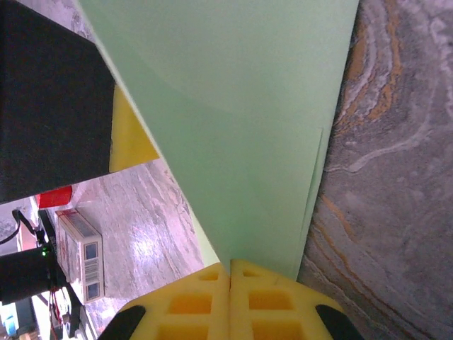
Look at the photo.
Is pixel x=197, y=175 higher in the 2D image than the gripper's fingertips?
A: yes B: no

A

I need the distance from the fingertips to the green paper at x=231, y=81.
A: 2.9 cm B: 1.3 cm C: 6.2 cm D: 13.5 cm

C

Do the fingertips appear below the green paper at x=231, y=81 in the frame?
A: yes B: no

A

